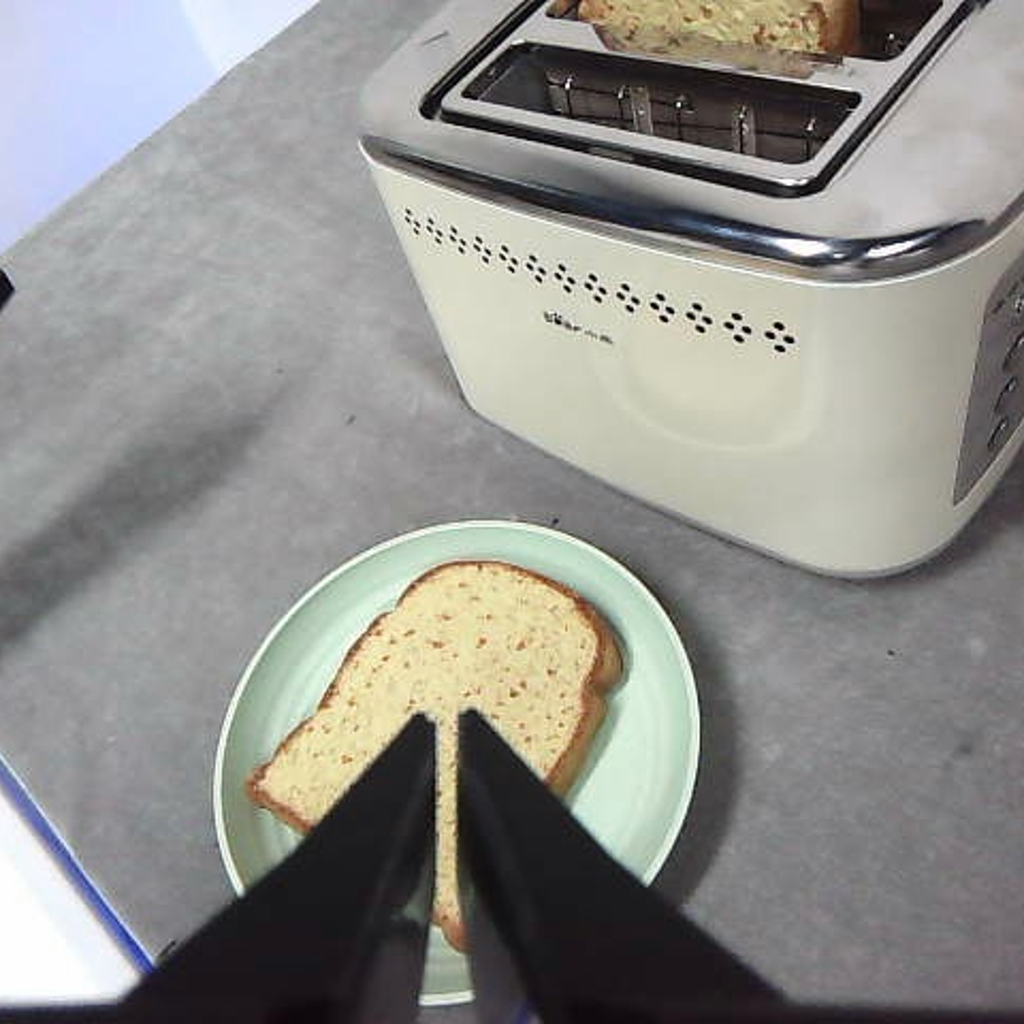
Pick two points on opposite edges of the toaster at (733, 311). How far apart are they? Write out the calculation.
True size ≈ 18.4 cm
Edge pixels: (733, 48), (733, 538)
Size in the image = 538 - 48 = 490 px
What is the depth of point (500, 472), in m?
0.491
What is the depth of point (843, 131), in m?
0.285
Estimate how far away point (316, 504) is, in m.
0.516
